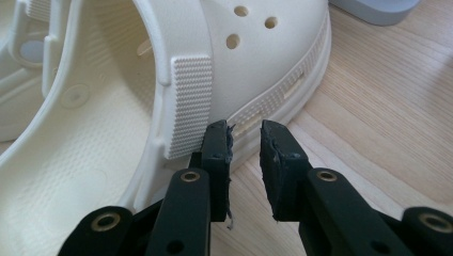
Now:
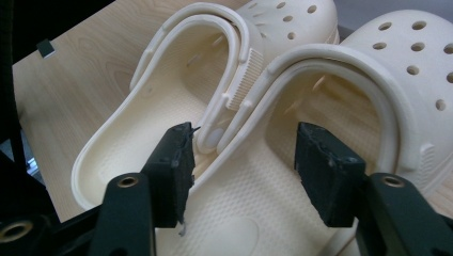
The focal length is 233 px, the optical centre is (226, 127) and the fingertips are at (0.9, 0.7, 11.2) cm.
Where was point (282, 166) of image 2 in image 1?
[138, 110]
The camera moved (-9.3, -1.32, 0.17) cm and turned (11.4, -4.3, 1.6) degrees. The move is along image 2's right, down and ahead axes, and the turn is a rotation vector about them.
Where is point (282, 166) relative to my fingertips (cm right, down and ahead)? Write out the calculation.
Same point in image 1: (138, 110)
Lens distortion: small
Without the rotation = (138, 110) rotated by (-11.4, 4.3, -1.6) degrees = (157, 159)
Parallax in x = 157 − 282 = -125 px
Pixels from centre = 157 − 226 = -69 px
Depth = (focal length × move right − pixels from centre × move ahead) / parallax = (233 × (-9.3) − (-69) × 0.17) / (-125) = (-2166.9 − (-11.73)) / (-125) = -2155.17 / (-125) = 17.2 cm
Right of the camera = (x − centre x) × depth / focal length = (282 − 226) × 17.2 / 233 = 4.1 cm
Down from the camera = (y − centre y) × depth / focal length = (166 − 127) × 17.2 / 233 = 2.9 cm
Offset = (right, down, depth) − fingertips = (4.1, 2.9, 17.2) − (0.9, 0.7, 11.2) = (3.2, 2.2, 6.0) cm
Would the fingertips close on that exact spot? no
